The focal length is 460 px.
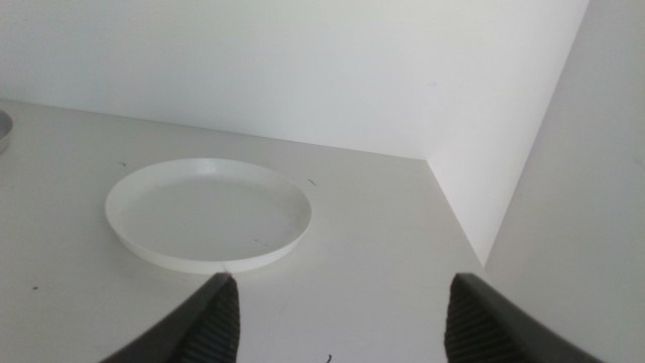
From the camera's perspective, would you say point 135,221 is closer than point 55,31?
Yes

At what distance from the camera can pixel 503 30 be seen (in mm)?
583

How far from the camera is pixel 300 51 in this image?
59.0cm

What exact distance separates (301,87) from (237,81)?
8.6cm

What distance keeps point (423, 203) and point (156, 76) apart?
0.383 m

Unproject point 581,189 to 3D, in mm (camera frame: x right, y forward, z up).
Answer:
(306, 543, -10)

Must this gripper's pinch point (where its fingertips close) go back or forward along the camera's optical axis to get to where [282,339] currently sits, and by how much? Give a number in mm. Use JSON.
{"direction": "forward", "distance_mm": 201}

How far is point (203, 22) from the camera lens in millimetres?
572

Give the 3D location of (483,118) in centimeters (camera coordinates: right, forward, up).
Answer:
(22.3, 63.7, 8.7)

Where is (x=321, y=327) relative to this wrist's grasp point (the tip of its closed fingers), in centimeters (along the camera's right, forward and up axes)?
(-0.7, 21.7, -7.6)

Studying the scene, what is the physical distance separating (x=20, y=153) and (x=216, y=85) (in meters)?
0.239

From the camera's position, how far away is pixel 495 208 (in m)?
0.706

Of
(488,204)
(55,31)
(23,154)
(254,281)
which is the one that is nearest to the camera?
(254,281)

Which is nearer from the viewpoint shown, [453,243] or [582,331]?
[453,243]

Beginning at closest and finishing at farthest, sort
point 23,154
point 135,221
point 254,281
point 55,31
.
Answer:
point 254,281 → point 135,221 → point 23,154 → point 55,31

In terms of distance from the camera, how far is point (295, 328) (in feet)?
1.085

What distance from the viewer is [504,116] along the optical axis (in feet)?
2.088

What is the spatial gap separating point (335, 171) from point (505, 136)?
257 millimetres

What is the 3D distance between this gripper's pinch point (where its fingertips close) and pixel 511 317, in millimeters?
42

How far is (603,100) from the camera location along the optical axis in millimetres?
526

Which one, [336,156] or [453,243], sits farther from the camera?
[336,156]

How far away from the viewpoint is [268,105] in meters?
0.626

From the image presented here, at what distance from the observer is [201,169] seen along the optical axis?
508 millimetres

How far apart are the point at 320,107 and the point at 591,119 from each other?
0.332 m

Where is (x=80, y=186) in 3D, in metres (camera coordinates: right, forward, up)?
(-0.243, 0.460, -0.005)

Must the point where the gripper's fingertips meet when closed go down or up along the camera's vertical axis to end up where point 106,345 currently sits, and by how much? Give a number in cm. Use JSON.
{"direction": "down", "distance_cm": 7.3}

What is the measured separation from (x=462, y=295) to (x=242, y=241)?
12.84 inches
